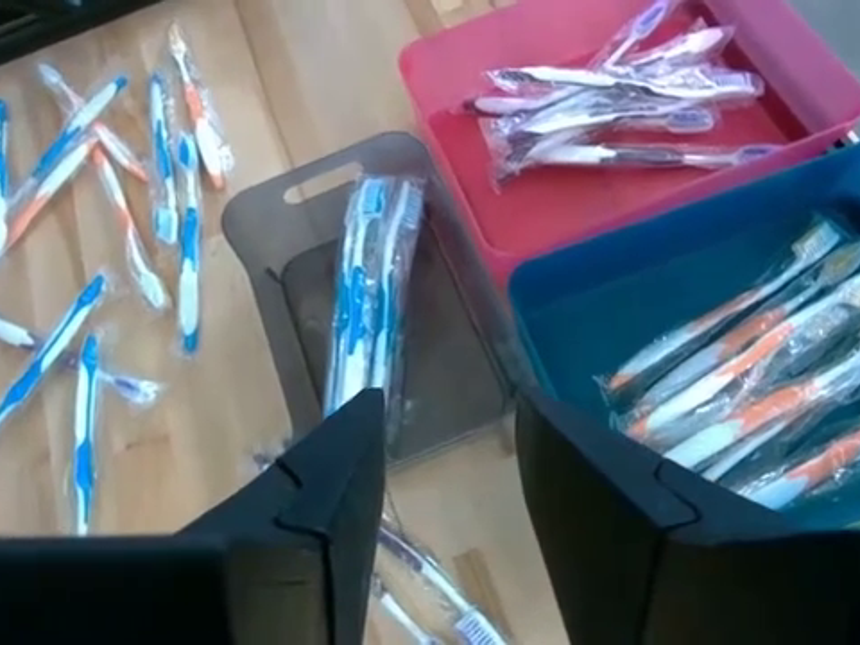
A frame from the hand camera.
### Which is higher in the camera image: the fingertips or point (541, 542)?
the fingertips

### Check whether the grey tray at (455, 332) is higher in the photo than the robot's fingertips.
yes

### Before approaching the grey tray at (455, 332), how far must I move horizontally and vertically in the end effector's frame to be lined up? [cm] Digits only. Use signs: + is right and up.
2.1, -9.4

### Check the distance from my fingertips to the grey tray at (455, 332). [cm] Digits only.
29.1

